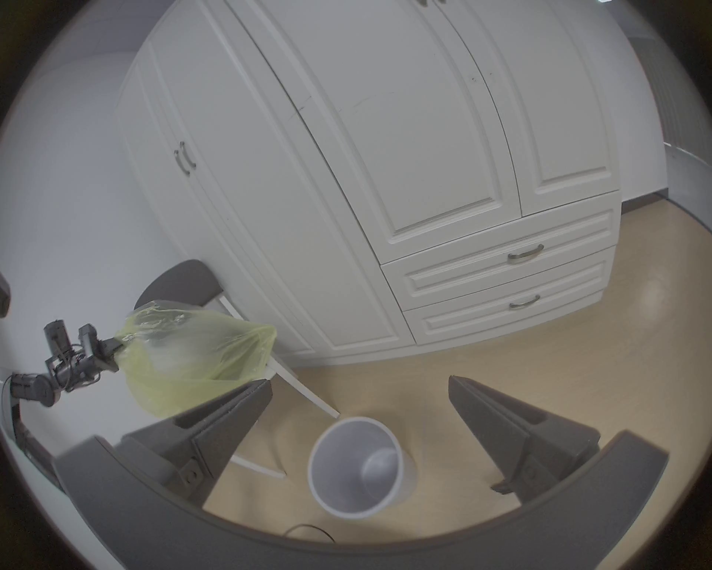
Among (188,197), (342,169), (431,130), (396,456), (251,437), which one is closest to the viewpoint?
(431,130)

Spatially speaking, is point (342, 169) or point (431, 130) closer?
point (431, 130)

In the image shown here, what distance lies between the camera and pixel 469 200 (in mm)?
382

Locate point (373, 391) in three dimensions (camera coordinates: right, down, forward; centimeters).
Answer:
(7.2, 42.0, 70.9)

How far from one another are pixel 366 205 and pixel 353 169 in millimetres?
87

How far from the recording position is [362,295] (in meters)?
0.607

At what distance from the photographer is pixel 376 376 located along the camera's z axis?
761 millimetres

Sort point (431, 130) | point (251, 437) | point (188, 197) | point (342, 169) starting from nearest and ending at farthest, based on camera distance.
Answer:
point (431, 130) < point (342, 169) < point (188, 197) < point (251, 437)

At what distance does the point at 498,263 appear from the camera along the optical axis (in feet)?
1.455

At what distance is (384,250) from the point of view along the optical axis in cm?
50.1

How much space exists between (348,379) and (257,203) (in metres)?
0.772

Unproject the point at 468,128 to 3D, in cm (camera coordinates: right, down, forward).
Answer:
(23.6, -32.8, 29.5)

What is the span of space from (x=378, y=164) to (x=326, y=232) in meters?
0.218

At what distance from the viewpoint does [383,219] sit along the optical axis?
0.454 m

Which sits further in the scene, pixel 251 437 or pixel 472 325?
pixel 251 437

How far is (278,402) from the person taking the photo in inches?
33.98

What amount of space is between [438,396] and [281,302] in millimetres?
662

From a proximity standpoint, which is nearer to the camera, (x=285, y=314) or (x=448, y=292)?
(x=448, y=292)

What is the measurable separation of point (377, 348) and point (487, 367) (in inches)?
16.46

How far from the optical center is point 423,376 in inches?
26.00

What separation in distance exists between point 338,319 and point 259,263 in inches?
13.47

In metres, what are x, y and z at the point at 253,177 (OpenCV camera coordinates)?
(-0.278, -0.293, 0.443)

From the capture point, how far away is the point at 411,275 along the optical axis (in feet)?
1.725
